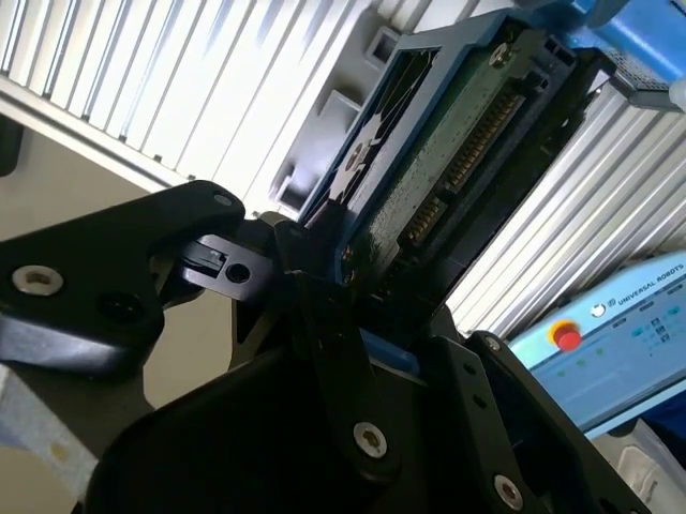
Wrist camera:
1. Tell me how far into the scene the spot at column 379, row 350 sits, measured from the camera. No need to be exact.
Around 11 cm.
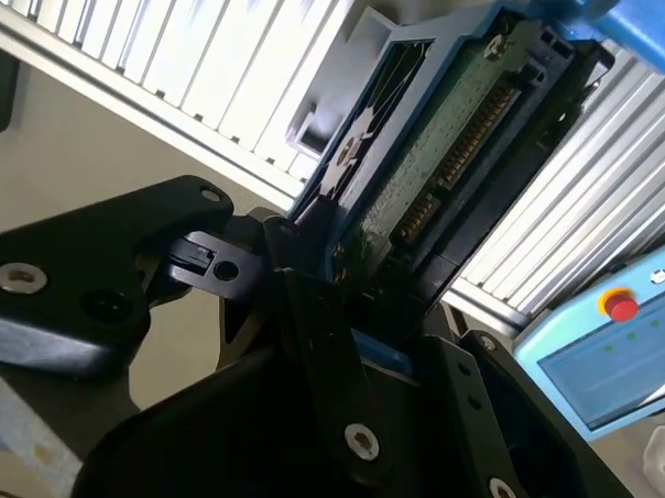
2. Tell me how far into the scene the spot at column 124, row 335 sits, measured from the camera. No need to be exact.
Around 7 cm.
